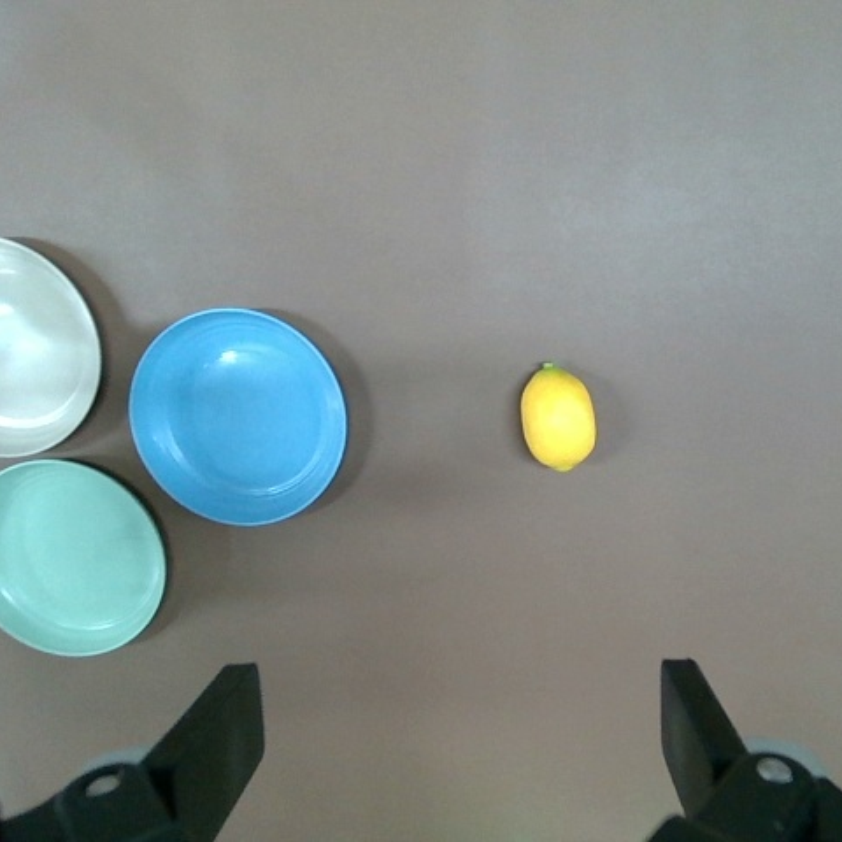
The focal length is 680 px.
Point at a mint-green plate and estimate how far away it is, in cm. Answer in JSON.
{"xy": [60, 548], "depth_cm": 65.3}
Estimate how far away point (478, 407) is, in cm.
61.4
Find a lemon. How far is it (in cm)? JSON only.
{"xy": [556, 404], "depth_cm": 54.5}
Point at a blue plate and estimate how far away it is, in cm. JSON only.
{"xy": [235, 399], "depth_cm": 61.6}
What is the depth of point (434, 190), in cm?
58.0
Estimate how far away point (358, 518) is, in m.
0.641
